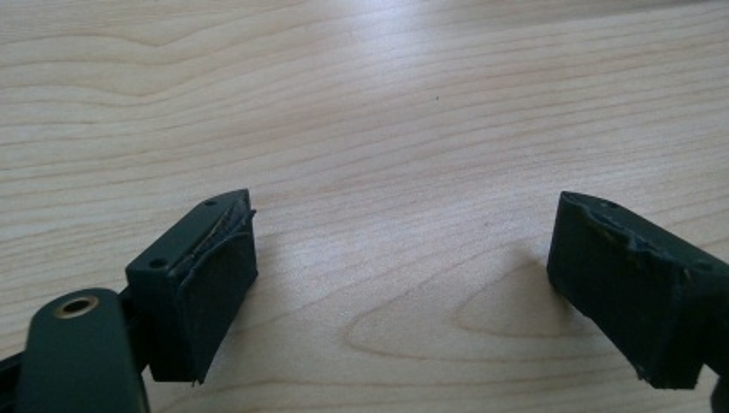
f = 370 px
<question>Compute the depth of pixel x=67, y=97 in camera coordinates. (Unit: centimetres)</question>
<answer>12.9 cm</answer>
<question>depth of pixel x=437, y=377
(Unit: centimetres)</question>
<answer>9.1 cm</answer>
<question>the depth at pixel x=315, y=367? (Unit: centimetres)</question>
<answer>9.2 cm</answer>
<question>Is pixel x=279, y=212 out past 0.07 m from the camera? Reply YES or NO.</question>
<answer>YES</answer>
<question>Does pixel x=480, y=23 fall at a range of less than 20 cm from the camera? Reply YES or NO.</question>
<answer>YES</answer>
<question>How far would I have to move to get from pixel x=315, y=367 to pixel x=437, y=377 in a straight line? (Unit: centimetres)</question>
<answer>3.0 cm</answer>
